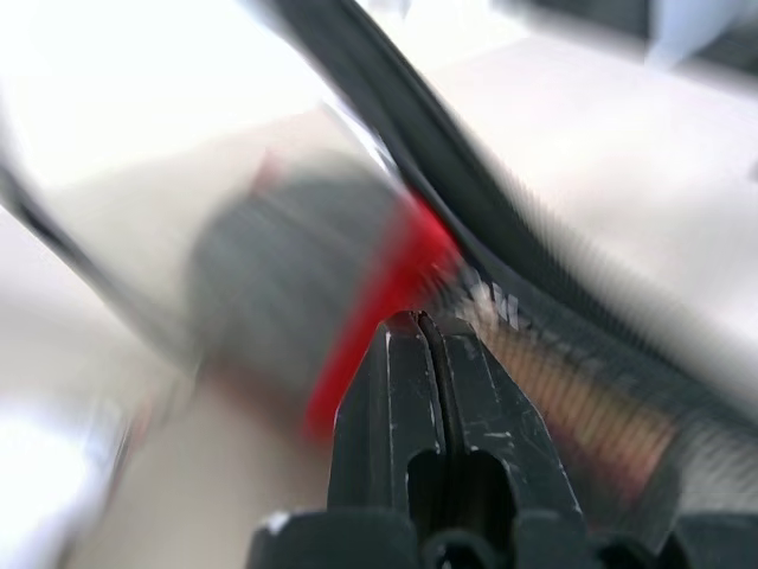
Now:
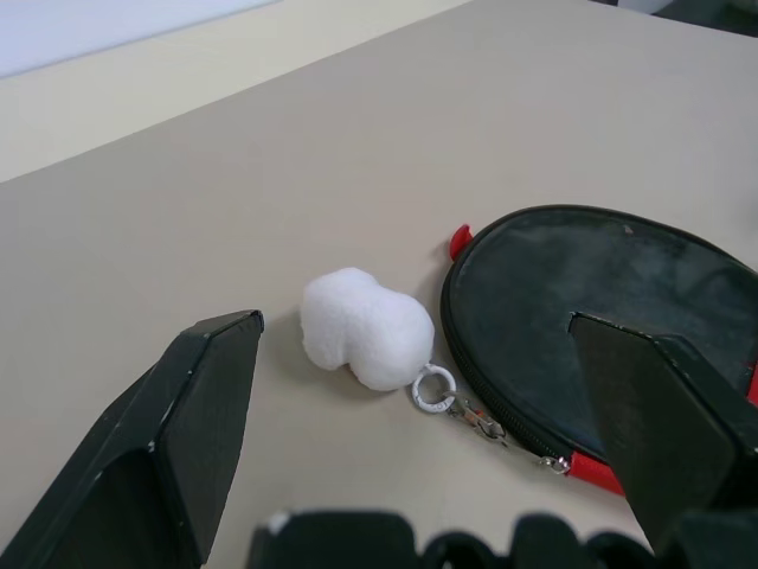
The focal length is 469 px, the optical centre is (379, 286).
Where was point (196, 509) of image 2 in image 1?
on the gripper
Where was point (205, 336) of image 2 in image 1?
on the gripper
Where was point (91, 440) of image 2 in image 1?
on the gripper
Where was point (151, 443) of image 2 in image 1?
on the gripper
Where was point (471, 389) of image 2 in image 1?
out of view
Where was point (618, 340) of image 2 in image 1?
on the gripper
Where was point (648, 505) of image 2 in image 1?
on the gripper
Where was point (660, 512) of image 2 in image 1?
on the gripper
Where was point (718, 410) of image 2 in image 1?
on the gripper
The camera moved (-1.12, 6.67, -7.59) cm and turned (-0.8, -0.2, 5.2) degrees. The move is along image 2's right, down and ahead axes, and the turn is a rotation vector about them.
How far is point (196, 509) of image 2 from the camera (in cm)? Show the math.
Match in image 1: it moves with the camera, so can't triangulate
Estimated depth ≈ 6.6 cm
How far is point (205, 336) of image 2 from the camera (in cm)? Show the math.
Match in image 1: it moves with the camera, so can't triangulate
Estimated depth ≈ 7.7 cm
